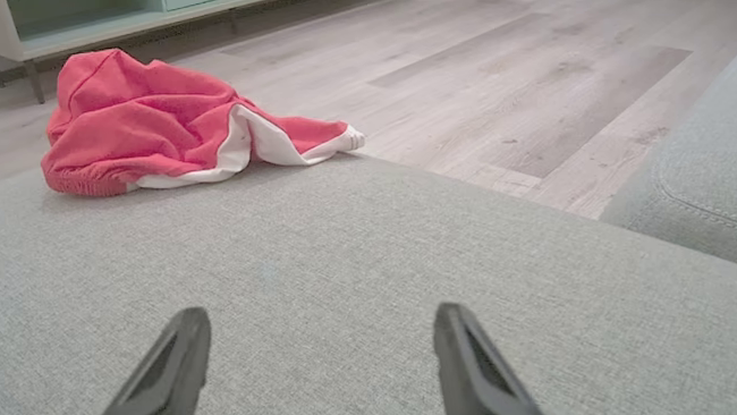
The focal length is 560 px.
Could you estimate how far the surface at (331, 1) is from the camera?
approx. 306.8 centimetres
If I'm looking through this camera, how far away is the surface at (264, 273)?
approx. 31.4 centimetres
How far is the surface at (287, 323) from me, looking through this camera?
approx. 27.5 centimetres
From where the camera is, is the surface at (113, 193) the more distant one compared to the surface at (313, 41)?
no
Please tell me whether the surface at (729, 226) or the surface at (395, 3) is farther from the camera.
the surface at (395, 3)
